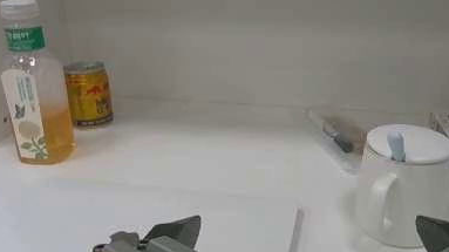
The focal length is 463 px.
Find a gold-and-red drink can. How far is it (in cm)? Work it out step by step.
Location: (87, 94)
Opposite edges: (84, 62), (94, 126)
Span in pixels = √((94 − 84)² + (126 − 62)²) = 65 px
Physical span ≈ 9.6 cm
Distance = focal length × physical span ÷ span in pixels = 463 × 9.6 ÷ 65 = 68.4 cm
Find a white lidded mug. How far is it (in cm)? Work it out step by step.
Location: (403, 183)
Opposite edges: (393, 246), (415, 126)
Span in pixels = √((415 − 393)² + (246 − 126)²) = 122 px
Physical span ≈ 12.2 cm
Distance = focal length × physical span ÷ span in pixels = 463 × 12.2 ÷ 122 = 46.3 cm
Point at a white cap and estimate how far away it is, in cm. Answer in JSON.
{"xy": [20, 10], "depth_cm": 53.4}
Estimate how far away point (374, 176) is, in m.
0.44
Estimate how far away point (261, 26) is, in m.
0.76
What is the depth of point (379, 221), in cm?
41.1
